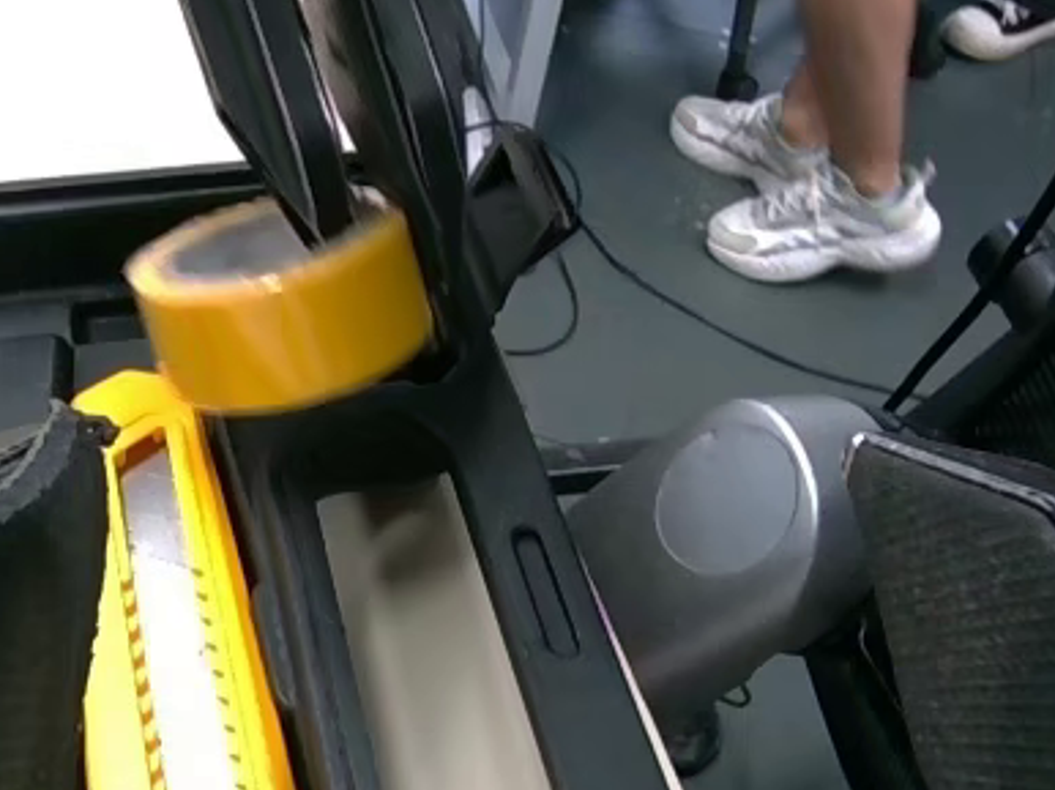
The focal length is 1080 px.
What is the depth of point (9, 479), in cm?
7.6
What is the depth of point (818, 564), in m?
0.373
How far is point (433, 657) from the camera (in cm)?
20.2
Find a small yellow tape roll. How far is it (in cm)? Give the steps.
Pixel: (263, 323)
Endpoints: (155, 342), (416, 261)
Apparent span = √((416 - 155)² + (342 - 261)²) = 273 px
Physical span ≈ 4.4 cm
Depth = focal length · physical span / apparent span = 1080 · 4.4 / 273 = 17.4 cm
